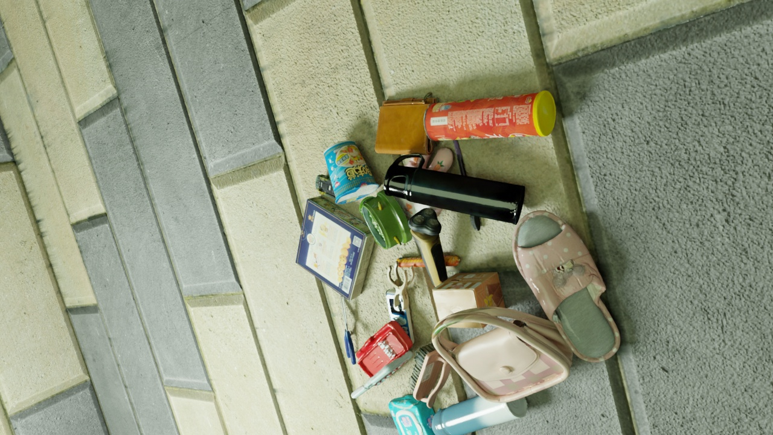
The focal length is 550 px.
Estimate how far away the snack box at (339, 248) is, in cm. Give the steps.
Edge pixels: (308, 199), (354, 297)
True span across the line of sight ≈ 24.9 cm
Apparent span = sqrt((354 - 308)^2 + (297 - 199)^2) = 108 px
Distance = focal length * true span / apparent span = 550 * 24.9 / 108 = 126.8 cm
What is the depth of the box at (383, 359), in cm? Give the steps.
Edge pixels: (350, 396), (413, 342)
True span across the line of sight ≈ 18.0 cm
Apparent span = sqrt((413 - 350)^2 + (396 - 342)^2) = 83 px
Distance = focal length * true span / apparent span = 550 * 18.0 / 83 = 119.3 cm
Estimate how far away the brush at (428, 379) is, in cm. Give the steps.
Edge pixels: (438, 353), (414, 398)
True span across the line of sight ≈ 10.9 cm
Apparent span = sqrt((438 - 414)^2 + (398 - 353)^2) = 51 px
Distance = focal length * true span / apparent span = 550 * 10.9 / 51 = 117.5 cm
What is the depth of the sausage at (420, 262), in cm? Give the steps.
Edge pixels: (396, 261), (460, 260)
True span across the line of sight ≈ 13.1 cm
Apparent span = sqrt((460 - 396)^2 + (261 - 260)^2) = 64 px
Distance = focal length * true span / apparent span = 550 * 13.1 / 64 = 112.6 cm
